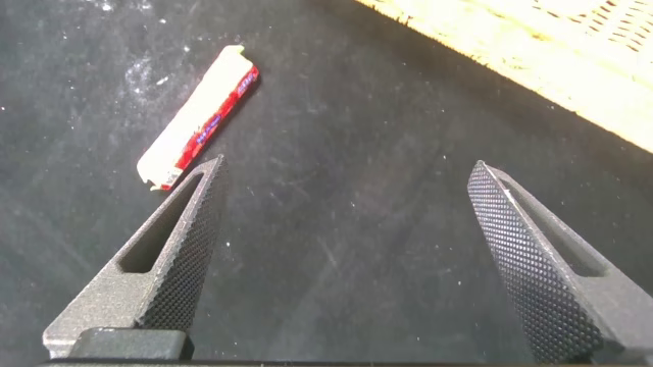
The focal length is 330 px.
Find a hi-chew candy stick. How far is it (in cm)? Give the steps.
Location: (232, 74)
Opposite edges: (147, 181), (244, 58)
Span in pixels = √((244 − 147)² + (181 − 58)²) = 157 px
Real span ≈ 12.8 cm
Distance from the camera = focal length × real span / span in pixels = 330 × 12.8 / 157 = 26.9 cm
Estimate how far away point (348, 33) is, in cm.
26.8
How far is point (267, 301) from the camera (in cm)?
25.9
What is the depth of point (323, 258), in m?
0.254
